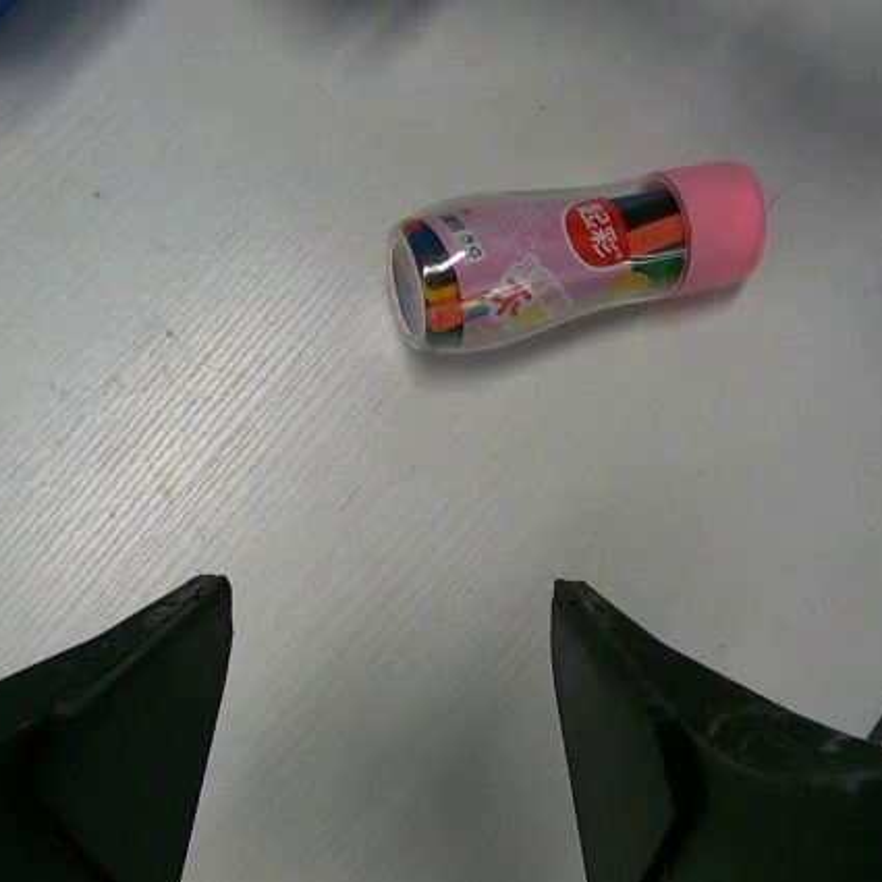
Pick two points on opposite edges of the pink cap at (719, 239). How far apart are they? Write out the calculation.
Physical size ≈ 3.9 cm
Edge pixels: (709, 165), (726, 282)
Size in pixels = √((726 - 709)² + (282 - 165)²) = 118 px
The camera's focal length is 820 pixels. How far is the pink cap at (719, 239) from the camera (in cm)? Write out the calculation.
Distance from the camera = focal length · physical size / size in pixels = 820 · 3.9 / 118 = 27.1 cm
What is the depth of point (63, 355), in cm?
27.5
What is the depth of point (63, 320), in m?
0.276
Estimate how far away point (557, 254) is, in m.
0.257
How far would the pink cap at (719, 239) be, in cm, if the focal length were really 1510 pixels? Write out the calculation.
Distance from the camera = focal length · physical size / size in pixels = 1510 · 3.9 / 118 = 49.9 cm
